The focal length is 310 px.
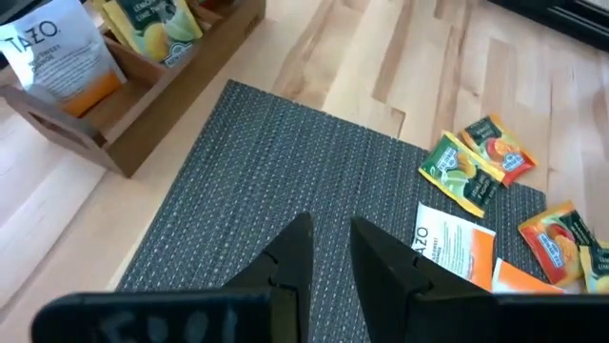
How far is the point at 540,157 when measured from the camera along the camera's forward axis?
353 mm

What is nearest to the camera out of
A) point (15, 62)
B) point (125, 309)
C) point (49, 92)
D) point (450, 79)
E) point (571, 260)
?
point (125, 309)

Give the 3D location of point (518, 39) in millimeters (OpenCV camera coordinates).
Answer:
(306, -195, 441)

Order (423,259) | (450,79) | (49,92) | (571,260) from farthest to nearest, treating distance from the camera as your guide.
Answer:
(450,79)
(571,260)
(49,92)
(423,259)

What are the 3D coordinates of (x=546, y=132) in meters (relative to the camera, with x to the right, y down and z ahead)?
(0.292, -0.051, 0.371)

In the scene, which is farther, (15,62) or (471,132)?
(471,132)

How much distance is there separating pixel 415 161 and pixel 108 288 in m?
0.288

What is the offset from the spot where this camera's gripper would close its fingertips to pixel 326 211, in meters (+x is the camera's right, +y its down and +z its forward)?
(0.008, 0.014, 0.167)

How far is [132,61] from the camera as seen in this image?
25.9cm

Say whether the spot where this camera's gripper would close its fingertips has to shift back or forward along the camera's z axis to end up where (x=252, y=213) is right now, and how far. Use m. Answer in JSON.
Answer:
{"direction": "forward", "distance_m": 0.153}

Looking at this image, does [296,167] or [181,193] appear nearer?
[181,193]

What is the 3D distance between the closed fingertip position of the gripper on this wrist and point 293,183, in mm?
173

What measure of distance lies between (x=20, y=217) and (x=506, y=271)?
0.403m

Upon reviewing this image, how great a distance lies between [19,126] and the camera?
0.255 metres

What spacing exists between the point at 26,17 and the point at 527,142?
18.63 inches

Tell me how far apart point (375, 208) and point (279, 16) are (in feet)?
0.836

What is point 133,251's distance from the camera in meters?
0.232

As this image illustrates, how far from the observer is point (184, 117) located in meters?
0.288

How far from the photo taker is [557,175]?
34.5 centimetres

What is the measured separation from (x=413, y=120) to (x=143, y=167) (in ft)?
0.899

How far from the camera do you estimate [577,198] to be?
1.104 feet

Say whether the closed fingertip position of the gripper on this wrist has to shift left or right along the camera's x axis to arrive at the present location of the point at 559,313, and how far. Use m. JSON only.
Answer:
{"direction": "right", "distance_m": 0.020}

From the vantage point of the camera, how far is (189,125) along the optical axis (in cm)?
28.6

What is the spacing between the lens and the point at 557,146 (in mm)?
365

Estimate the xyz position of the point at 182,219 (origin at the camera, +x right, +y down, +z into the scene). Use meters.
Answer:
(-0.101, 0.037, 0.249)

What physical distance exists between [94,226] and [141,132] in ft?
0.261

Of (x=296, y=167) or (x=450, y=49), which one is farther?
(x=450, y=49)
